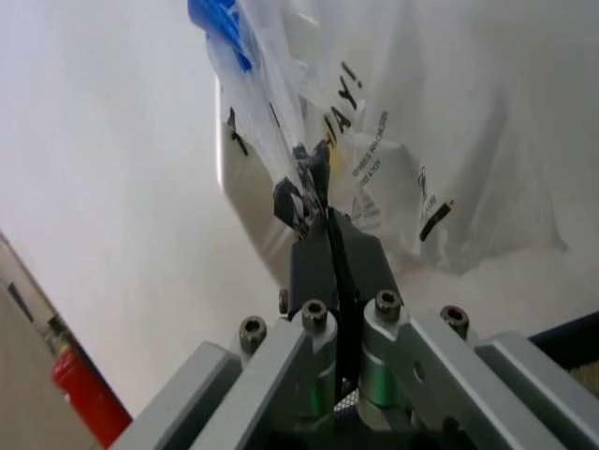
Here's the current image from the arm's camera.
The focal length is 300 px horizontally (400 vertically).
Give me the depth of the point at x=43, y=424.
1600 millimeters from the camera.

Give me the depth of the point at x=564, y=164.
339 millimeters from the camera.

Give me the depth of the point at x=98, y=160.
565 millimeters from the camera.

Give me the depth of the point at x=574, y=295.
377 millimeters from the camera.

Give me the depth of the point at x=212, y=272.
559 millimeters from the camera.

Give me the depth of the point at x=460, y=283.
417 millimeters from the camera.

